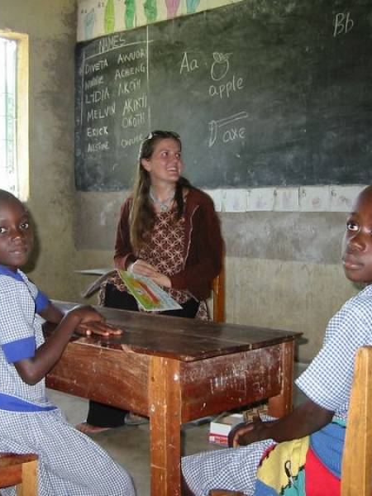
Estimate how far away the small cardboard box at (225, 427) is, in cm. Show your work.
Endpoints: (236, 413), (214, 444)
Real span ≈ 17.7 cm
Span in the image = √((236 − 214)² + (444 − 413)²) = 38 px
Focal length ≈ 650 px
Depth = focal length × real span ÷ span in the image = 650 × 17.7 ÷ 38 = 302.8 cm
